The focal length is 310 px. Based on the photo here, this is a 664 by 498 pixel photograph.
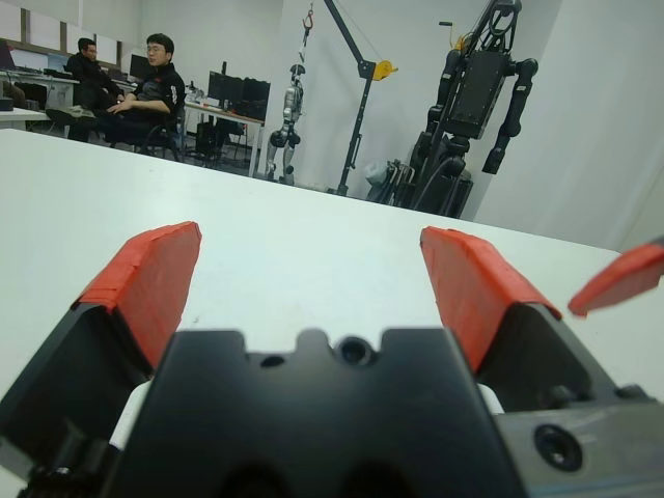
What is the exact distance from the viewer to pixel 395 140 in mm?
3156

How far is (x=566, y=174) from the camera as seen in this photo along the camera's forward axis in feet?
8.418

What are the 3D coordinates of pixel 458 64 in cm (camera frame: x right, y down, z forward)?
(75.3, -101.3, 160.2)

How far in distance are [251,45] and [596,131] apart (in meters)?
3.339

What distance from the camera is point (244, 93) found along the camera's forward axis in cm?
320.9

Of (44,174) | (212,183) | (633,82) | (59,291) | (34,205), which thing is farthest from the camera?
(633,82)

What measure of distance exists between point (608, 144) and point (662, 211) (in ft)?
2.189

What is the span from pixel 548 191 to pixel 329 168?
1.972 m

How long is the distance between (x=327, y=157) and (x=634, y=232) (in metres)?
2.789

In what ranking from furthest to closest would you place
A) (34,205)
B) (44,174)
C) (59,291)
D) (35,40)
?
(35,40) → (44,174) → (34,205) → (59,291)

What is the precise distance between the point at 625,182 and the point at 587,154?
0.418m

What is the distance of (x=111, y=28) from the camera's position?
131.90 inches

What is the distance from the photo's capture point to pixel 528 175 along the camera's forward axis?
260.6cm

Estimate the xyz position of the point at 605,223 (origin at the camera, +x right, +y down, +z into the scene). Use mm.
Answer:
(2535, -325, 2655)

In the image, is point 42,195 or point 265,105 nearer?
point 42,195

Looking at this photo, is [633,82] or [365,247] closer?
[365,247]

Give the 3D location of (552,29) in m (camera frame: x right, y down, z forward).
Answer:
(1.771, -1.707, 2.227)

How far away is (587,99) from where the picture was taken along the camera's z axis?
92.50 inches

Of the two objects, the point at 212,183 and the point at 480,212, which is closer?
the point at 212,183

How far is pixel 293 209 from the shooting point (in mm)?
546

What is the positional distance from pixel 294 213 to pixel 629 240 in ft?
11.350

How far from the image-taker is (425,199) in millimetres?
1987

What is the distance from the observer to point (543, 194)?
2.644 m
